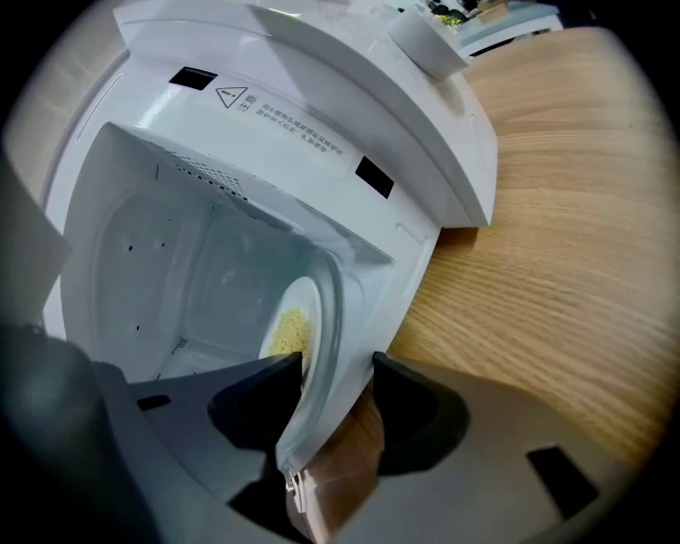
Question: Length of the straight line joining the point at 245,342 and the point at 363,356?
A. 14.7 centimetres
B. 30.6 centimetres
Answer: B.

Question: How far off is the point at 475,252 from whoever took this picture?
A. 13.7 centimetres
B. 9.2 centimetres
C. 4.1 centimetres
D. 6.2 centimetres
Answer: B.

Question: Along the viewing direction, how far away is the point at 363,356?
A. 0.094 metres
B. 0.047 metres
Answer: A.

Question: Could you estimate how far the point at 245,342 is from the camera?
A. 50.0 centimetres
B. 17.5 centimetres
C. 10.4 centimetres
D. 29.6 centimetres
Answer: D.

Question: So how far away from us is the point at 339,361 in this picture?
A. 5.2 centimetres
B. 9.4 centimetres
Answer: B.

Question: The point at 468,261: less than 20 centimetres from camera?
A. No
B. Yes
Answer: B.

